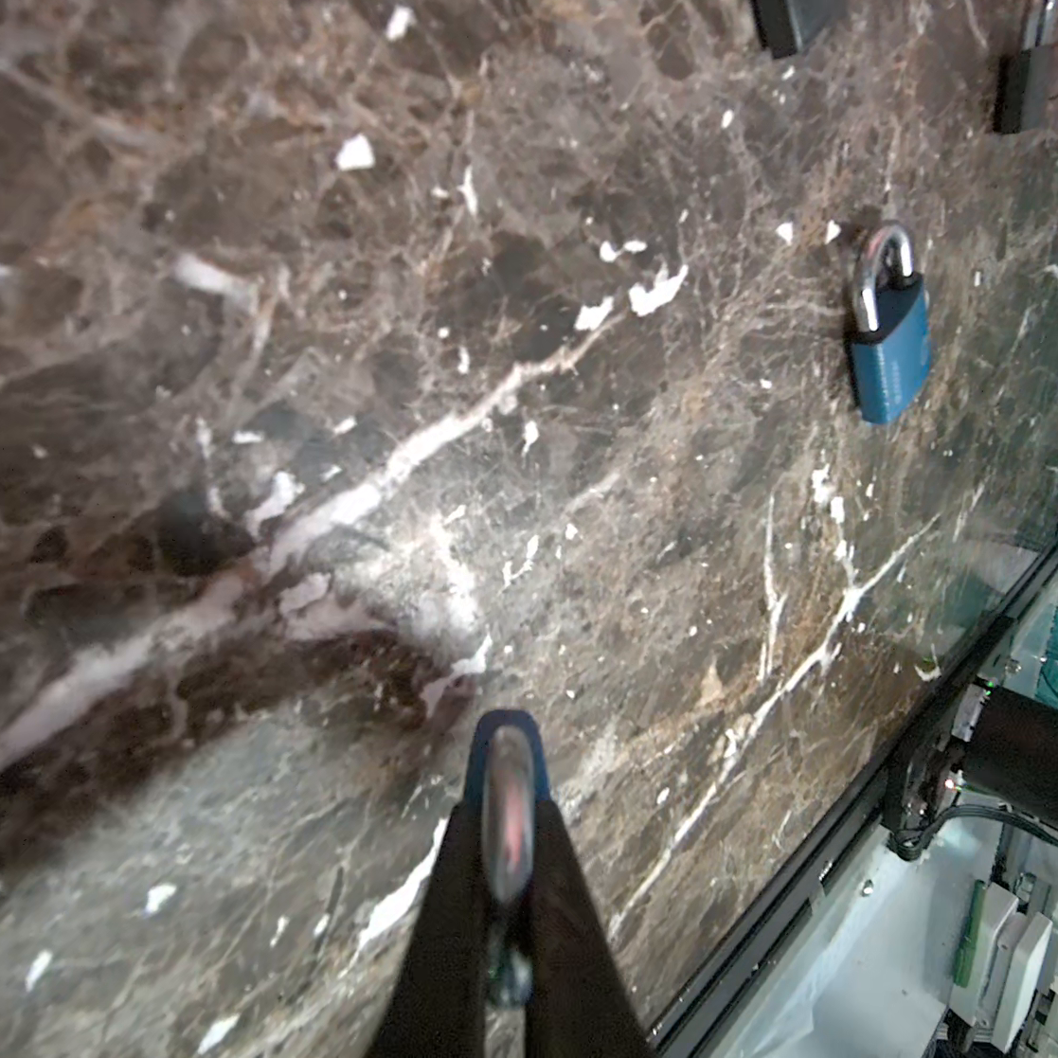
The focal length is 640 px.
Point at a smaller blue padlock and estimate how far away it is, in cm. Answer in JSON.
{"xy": [889, 341], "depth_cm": 21.0}
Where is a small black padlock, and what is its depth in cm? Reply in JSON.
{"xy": [1028, 69], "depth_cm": 24.8}
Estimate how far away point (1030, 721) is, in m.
0.381
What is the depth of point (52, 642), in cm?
8.6
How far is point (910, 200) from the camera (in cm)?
22.9
